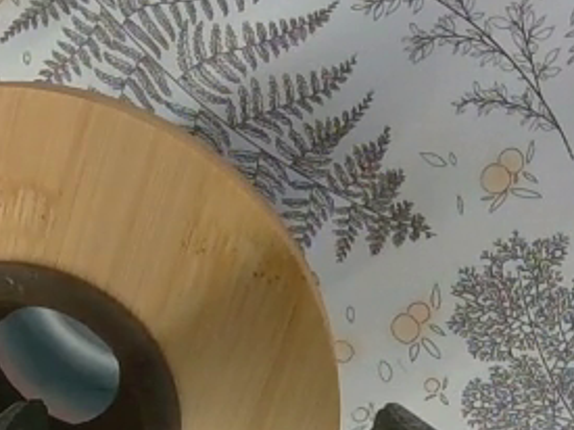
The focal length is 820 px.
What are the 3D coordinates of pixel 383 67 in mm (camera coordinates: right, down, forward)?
(31, -47, 277)

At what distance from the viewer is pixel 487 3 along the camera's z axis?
10.72 inches

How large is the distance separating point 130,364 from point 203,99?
5.87 inches

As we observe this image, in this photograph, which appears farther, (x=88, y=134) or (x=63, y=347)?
(x=63, y=347)

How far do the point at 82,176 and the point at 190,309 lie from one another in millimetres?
30

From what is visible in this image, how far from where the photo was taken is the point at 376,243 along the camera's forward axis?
289 millimetres

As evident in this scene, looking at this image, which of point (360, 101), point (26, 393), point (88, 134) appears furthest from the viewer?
point (360, 101)

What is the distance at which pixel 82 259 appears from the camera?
0.141 metres

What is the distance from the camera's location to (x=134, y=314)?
143 mm

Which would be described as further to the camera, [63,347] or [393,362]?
[393,362]

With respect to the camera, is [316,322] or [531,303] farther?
[531,303]

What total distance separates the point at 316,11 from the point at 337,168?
5.1cm

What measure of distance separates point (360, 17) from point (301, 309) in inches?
6.06

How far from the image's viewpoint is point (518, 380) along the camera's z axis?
0.299 metres

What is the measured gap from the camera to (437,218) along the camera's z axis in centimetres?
28.7

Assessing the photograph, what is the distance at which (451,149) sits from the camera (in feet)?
0.925

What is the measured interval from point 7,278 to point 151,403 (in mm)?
34

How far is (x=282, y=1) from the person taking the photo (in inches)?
10.73

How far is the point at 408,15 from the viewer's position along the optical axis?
27.3 cm

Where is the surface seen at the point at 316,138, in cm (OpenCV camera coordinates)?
(0.9, -2.5, 28.2)

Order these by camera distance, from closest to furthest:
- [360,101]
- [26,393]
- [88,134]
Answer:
1. [88,134]
2. [26,393]
3. [360,101]

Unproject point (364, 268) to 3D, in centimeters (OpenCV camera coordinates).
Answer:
(2.7, 1.9, 29.1)

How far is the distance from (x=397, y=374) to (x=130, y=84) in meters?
0.139
